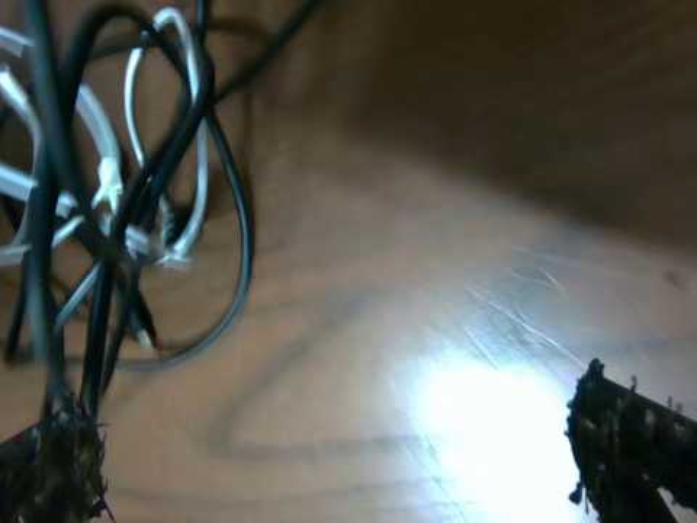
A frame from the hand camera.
[request] Guess how far the spot at column 607, row 95 is from the lens.
[reply] approximately 143 mm
[request] I want to know how far the spot at column 379, row 183 is from the camera.
[reply] approximately 171 mm
[request] what is distance of the spot at column 580, row 237 to the camera
[reply] approximately 153 mm
[request] I'm checking: the spot at column 410, row 329 further than 100 mm from the camera? Yes or no?
[reply] yes
[request] Tell me how far into the scene the spot at column 13, row 334 sits, measured from the camera.
[reply] approximately 254 mm
[request] Estimate depth: the spot at column 138, row 58.
[reply] approximately 194 mm
[request] Any idea how far the spot at column 379, row 183 is from the spot at column 13, row 334?
[reply] approximately 228 mm
